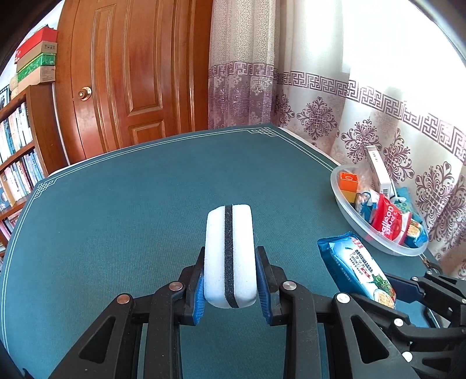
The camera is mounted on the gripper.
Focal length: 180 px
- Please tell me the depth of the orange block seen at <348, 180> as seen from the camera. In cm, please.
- Roughly 23.5 cm from the viewpoint.
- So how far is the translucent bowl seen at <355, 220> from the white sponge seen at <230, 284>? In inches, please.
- My estimate is 7.6 in.
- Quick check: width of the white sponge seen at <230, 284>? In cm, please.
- roughly 2.7 cm
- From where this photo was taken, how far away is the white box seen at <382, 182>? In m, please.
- 0.195 m or so.
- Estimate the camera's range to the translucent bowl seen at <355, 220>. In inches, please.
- 7.6 in, roughly.
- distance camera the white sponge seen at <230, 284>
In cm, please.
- Close to 8.4 cm.
